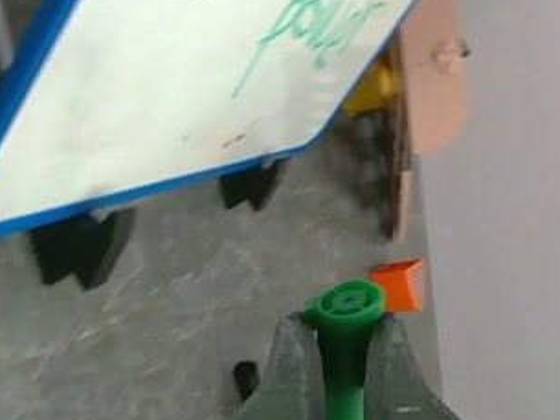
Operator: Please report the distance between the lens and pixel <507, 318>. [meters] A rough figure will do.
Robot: Maybe 0.83 meters.
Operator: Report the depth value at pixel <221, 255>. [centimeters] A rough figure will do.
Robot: About 41 centimeters from the camera.
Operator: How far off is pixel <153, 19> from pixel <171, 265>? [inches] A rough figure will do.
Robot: Around 6 inches, point to point.
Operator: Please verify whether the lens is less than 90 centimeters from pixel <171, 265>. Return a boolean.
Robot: True
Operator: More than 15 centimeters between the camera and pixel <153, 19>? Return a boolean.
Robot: True
